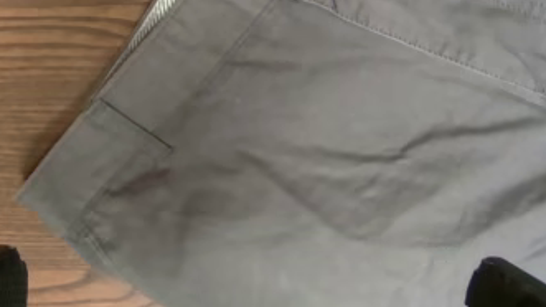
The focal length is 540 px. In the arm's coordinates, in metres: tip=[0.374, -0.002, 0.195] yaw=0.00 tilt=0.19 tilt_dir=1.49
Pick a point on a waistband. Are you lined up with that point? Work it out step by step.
Waistband: at (154, 103)
Where the gripper would land: (243, 50)
Offset right in the image ≈ -0.050 m
Offset up in the image ≈ -0.030 m
Image right, in the arm's axes = (cos(yaw), sin(yaw)) = (cos(0.00), sin(0.00)) = (1.000, 0.000)
Image up, in the arm's axes = (-sin(yaw), cos(yaw)) = (0.000, 1.000)
Move = offset right × image right + offset up × image up = -0.050 × (1.000, 0.000) + (-0.030) × (0.000, 1.000) = (-0.050, -0.030) m
New position = tip + move = (0.374, -0.002) + (-0.050, -0.030) = (0.324, -0.032) m
Distance to move = √((-0.050)² + (-0.030)²) = 0.058 m
Lined up (within 0.02 m)? 0.058 ≥ 0.02, so no
